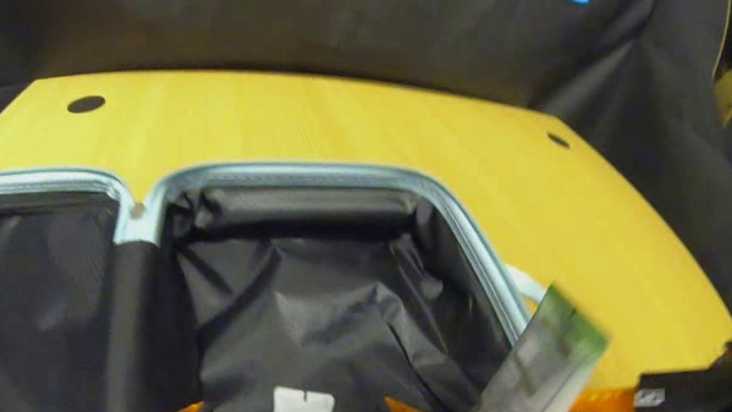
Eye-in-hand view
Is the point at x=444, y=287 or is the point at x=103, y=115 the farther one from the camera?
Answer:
The point at x=103, y=115
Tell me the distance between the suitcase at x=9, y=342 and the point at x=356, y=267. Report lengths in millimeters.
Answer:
Roughly 262mm
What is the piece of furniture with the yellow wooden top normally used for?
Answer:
It is normally used as a flat surface on which to place objects or carry out work.
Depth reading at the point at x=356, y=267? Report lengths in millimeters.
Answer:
Roughly 308mm
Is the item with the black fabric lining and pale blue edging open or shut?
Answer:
It is open, with its black lining exposed.
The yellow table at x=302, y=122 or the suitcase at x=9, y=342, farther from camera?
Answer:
The yellow table
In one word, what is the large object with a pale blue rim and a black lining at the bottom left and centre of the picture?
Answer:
Suitcase
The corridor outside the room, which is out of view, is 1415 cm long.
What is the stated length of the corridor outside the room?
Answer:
1415 cm
